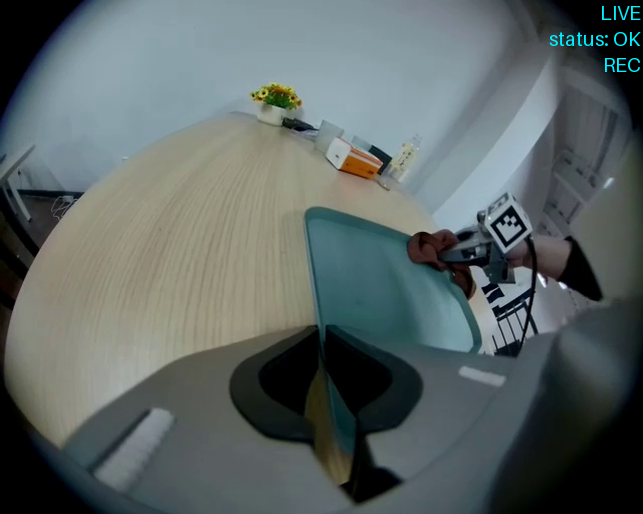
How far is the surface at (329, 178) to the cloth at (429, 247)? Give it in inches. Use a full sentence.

The vector from the surface at (329, 178) to the cloth at (429, 247) has a length of 10.3 in.

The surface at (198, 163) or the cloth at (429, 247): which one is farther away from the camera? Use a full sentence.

When the surface at (198, 163) and the cloth at (429, 247) are compared by camera distance, the farther is the cloth at (429, 247).

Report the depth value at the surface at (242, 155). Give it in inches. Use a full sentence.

The surface at (242, 155) appears at a camera distance of 9.2 in.

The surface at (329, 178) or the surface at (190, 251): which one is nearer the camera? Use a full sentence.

In the comparison between the surface at (329, 178) and the surface at (190, 251), the closer to the camera is the surface at (190, 251).

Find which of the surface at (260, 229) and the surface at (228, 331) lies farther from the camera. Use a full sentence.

Between the surface at (260, 229) and the surface at (228, 331), the greater distance from the camera belongs to the surface at (260, 229).

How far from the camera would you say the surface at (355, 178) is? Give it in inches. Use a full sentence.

The camera is separated from the surface at (355, 178) by 16.3 in.

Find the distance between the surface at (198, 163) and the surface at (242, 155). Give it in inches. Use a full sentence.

The surface at (198, 163) and the surface at (242, 155) are 3.5 in apart.

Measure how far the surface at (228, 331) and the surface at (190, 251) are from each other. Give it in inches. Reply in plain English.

Straight-line distance, the surface at (228, 331) to the surface at (190, 251): 2.9 in.

